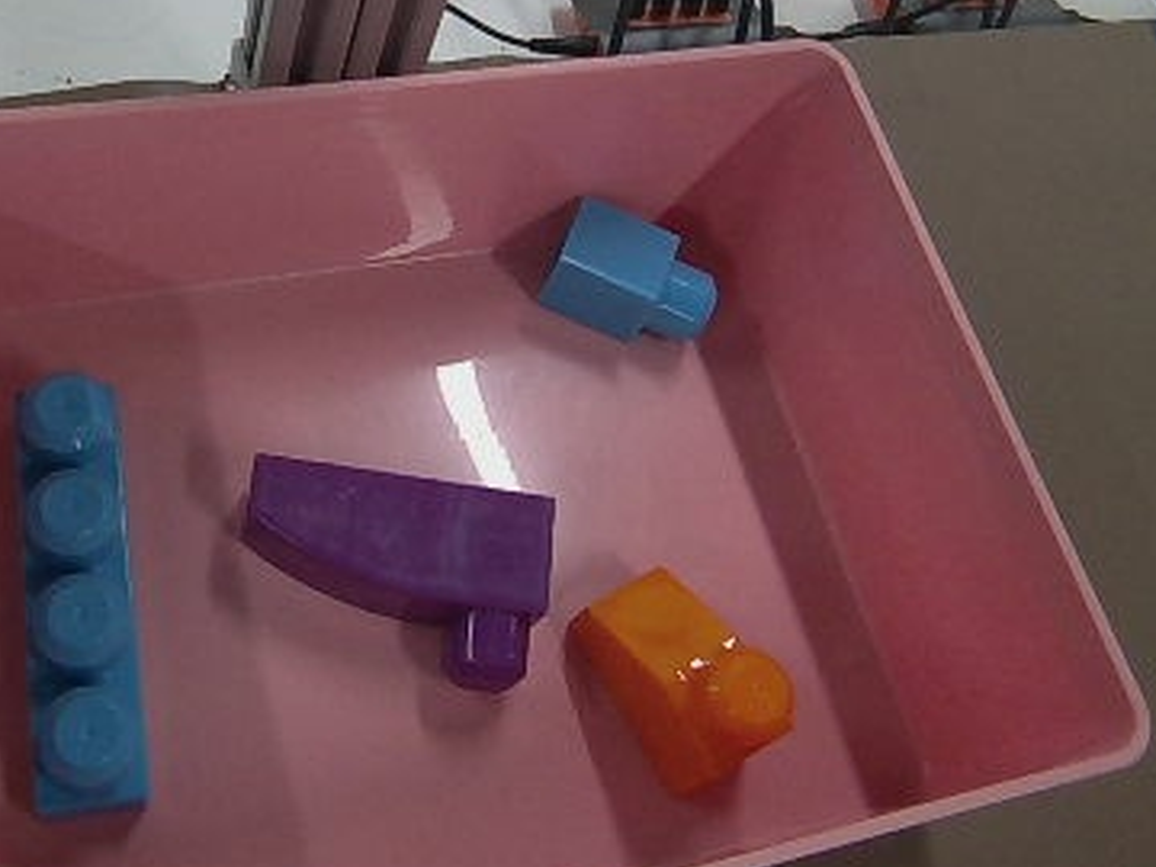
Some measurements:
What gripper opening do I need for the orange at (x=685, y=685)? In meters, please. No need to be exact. About 0.06 m.
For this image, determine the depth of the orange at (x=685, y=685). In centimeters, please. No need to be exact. About 45 cm.
